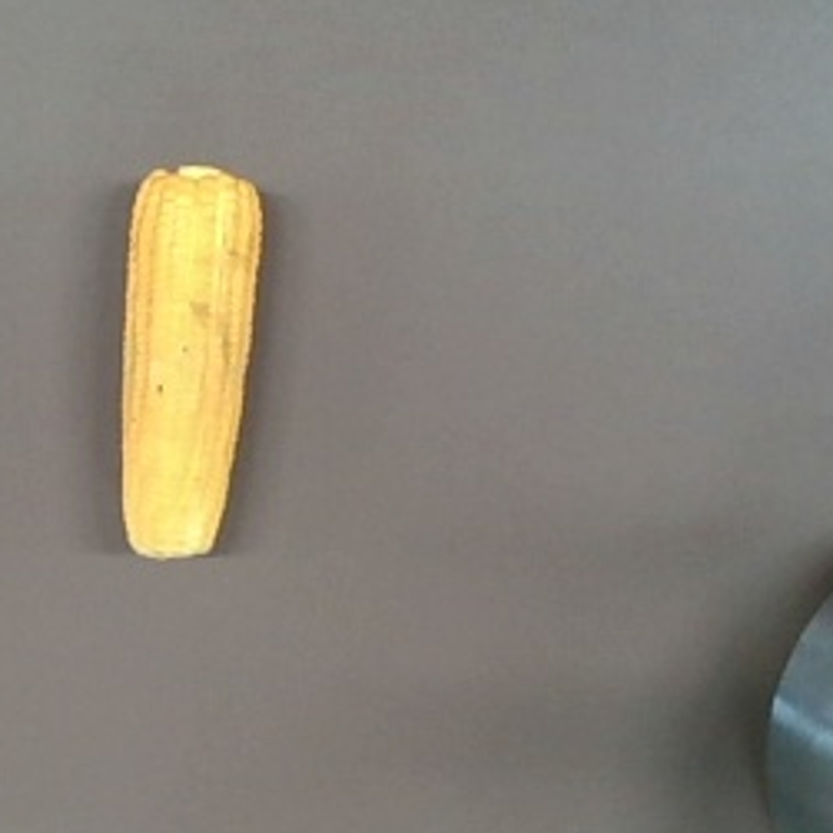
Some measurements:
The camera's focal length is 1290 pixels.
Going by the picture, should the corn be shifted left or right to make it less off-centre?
right
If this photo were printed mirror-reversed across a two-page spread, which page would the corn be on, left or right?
right
